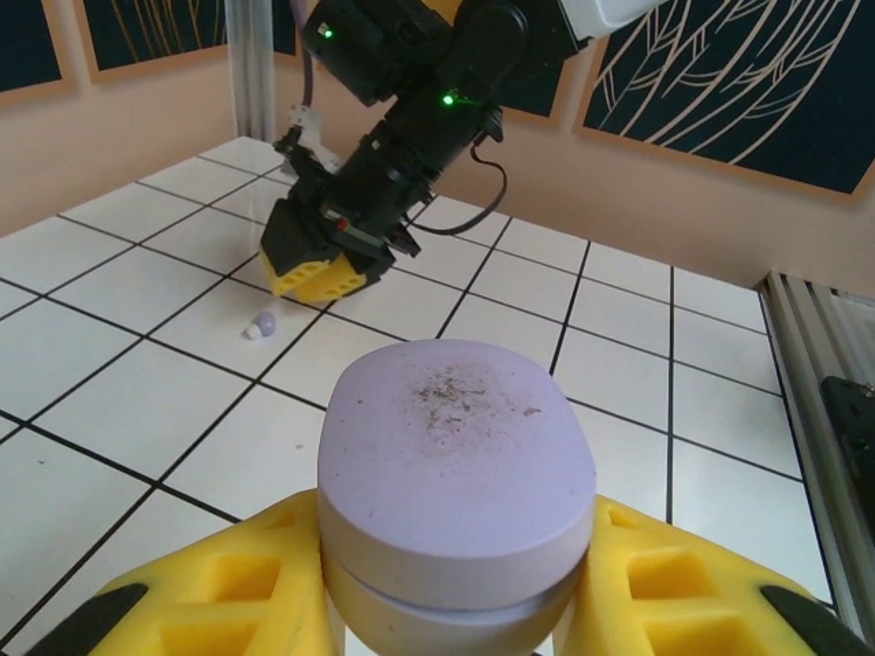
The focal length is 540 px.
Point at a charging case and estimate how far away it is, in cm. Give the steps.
Location: (458, 451)
Edges: (317, 498), (594, 498)
Apparent size = 594 - 317 = 277 px
Actual size: about 3.4 cm
Distance = focal length * actual size / apparent size = 540 * 3.4 / 277 = 6.6 cm
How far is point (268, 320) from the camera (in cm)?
43.4
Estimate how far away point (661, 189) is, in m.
0.662
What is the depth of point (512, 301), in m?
0.528
